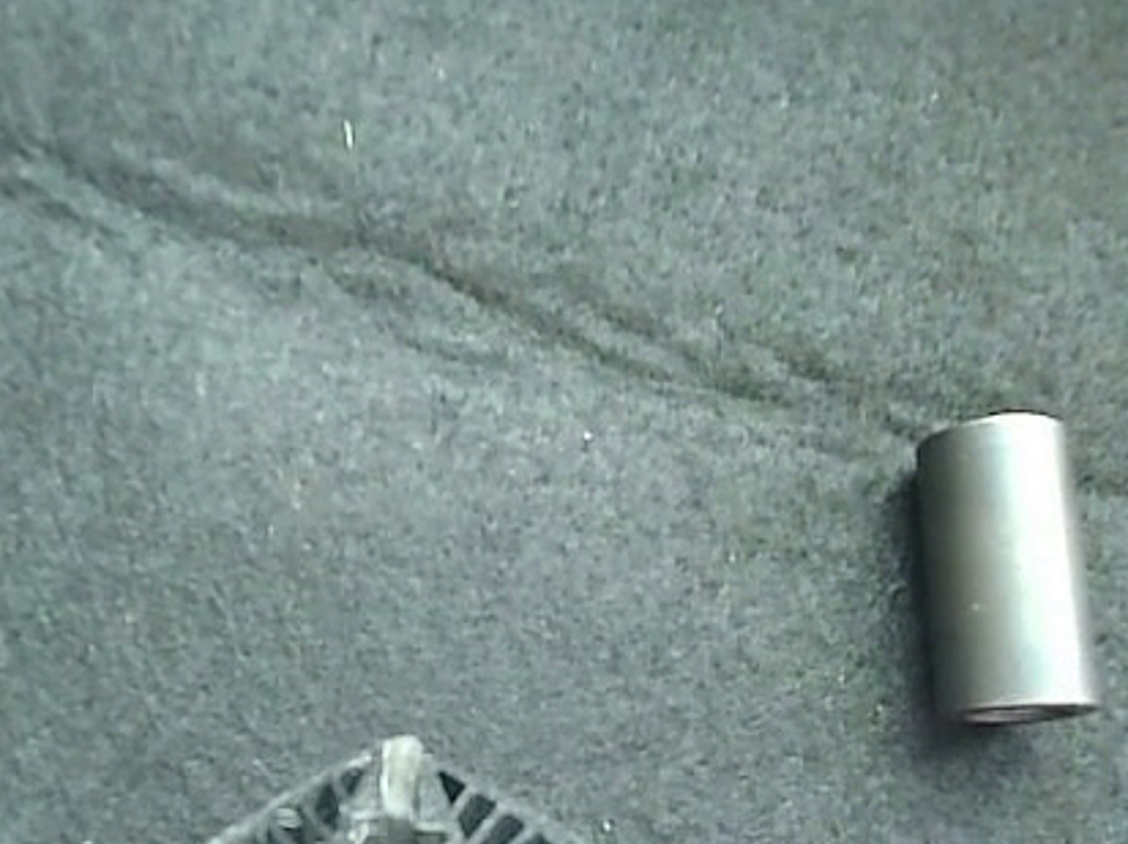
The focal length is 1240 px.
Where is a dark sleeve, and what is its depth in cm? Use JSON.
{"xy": [1009, 566], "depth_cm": 13.4}
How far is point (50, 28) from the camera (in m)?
0.142
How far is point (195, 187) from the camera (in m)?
0.141
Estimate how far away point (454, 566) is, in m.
0.137
